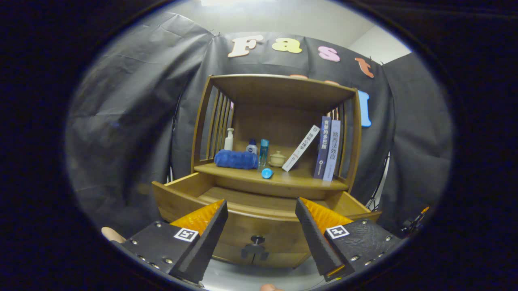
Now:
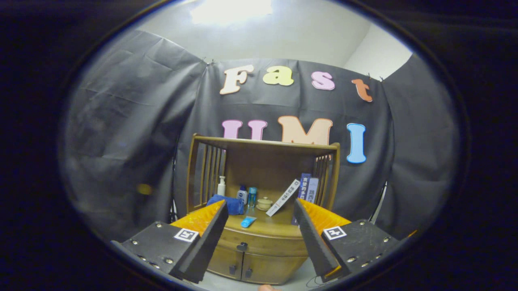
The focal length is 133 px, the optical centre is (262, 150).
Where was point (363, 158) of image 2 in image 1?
[369, 123]
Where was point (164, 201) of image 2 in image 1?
[163, 166]
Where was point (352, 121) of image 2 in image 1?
[357, 89]
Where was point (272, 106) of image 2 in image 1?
[282, 67]
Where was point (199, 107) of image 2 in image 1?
[205, 68]
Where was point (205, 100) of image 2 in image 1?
[212, 62]
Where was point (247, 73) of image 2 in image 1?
[257, 41]
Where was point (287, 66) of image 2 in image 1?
[295, 39]
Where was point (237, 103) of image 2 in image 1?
[246, 63]
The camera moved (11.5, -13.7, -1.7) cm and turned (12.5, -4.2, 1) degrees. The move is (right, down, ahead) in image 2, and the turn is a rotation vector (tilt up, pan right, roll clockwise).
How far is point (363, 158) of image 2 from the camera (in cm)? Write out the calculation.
In image 1: (369, 123)
Lens distortion: too large to triangulate
Depth by eye ≈ 69.4 cm
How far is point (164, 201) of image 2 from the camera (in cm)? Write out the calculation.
In image 1: (163, 166)
Lens distortion: too large to triangulate
Depth by eye ≈ 65.2 cm
